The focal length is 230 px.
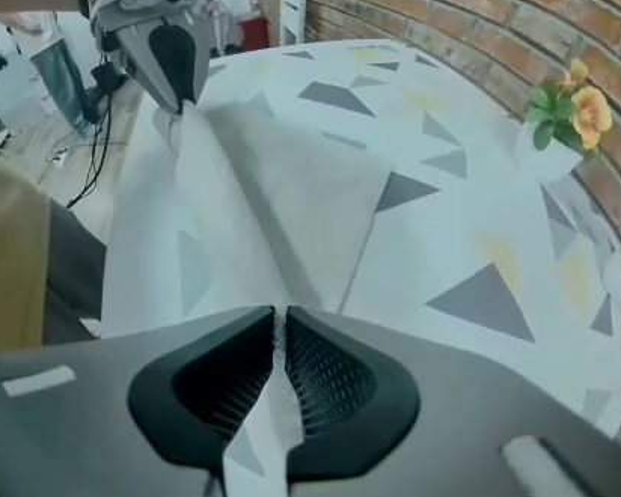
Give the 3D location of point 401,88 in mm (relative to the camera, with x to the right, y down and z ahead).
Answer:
(155, -249, 296)

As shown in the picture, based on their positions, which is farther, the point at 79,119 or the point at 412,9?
the point at 79,119

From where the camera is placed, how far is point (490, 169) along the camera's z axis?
0.229 meters

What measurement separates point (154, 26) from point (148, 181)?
0.164 m

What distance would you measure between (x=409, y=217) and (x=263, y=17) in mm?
1987

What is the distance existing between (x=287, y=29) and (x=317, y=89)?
0.974 metres

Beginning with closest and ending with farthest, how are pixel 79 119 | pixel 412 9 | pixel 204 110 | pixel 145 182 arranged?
pixel 145 182
pixel 204 110
pixel 412 9
pixel 79 119

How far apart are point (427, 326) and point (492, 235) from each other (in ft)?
0.376

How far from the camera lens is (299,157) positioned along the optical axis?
0.725ft

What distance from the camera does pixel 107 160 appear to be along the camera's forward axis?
3.640ft

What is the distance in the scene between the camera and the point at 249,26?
1.171 metres

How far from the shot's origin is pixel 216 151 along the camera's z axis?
0.160 m

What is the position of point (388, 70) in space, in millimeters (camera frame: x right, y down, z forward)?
(153, -316, 325)

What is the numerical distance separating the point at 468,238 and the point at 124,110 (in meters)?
2.445

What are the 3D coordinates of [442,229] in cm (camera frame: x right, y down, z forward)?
(11.9, -1.3, 19.3)

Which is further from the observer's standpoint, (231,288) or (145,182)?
(145,182)

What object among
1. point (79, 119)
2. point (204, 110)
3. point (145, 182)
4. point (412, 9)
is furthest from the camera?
point (79, 119)

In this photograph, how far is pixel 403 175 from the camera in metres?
0.217

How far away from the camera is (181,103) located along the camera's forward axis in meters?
0.168

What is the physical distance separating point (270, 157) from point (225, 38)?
2157mm

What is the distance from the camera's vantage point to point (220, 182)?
0.484 feet

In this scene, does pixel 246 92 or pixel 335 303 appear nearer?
pixel 335 303

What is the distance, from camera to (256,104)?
261mm
